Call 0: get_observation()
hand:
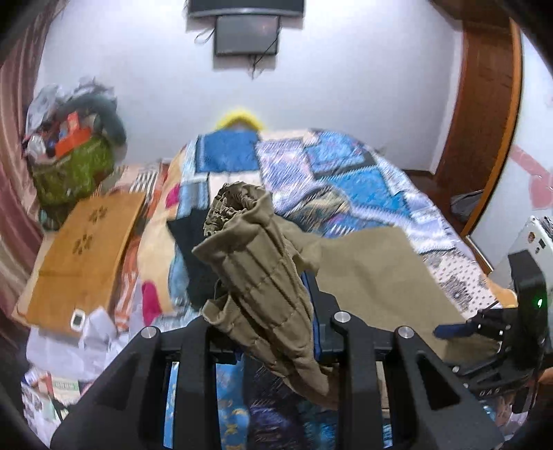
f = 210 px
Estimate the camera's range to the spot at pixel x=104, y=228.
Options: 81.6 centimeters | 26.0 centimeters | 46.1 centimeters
46.1 centimeters
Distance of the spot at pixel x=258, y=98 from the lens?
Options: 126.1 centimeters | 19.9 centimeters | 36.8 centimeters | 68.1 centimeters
126.1 centimeters
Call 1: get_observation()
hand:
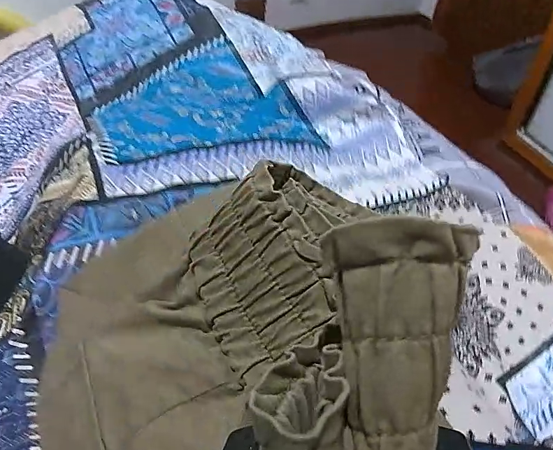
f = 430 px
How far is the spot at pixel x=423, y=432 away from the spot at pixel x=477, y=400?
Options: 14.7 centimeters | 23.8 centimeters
23.8 centimeters
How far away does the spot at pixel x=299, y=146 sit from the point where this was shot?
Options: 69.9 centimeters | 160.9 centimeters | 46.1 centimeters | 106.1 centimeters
46.1 centimeters
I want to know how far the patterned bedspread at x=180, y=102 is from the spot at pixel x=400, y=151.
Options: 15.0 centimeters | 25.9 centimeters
25.9 centimeters
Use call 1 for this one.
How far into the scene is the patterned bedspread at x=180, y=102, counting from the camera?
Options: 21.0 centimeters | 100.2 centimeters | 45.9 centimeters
45.9 centimeters
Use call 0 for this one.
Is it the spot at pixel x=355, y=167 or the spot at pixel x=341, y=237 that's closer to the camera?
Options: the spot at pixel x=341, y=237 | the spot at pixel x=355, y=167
the spot at pixel x=341, y=237
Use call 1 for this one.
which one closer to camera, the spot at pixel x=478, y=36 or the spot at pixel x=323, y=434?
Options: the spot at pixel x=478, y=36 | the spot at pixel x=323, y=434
the spot at pixel x=323, y=434
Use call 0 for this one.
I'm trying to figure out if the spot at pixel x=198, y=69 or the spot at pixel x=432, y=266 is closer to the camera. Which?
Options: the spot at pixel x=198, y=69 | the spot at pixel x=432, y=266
the spot at pixel x=432, y=266
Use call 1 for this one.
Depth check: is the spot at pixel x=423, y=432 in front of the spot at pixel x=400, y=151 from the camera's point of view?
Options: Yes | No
Yes
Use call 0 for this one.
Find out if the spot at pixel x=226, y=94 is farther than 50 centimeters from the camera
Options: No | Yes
Yes
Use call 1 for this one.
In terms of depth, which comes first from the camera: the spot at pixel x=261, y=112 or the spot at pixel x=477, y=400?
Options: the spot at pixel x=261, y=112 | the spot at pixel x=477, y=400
the spot at pixel x=477, y=400
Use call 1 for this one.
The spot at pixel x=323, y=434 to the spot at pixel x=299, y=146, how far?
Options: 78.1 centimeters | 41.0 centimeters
41.0 centimeters
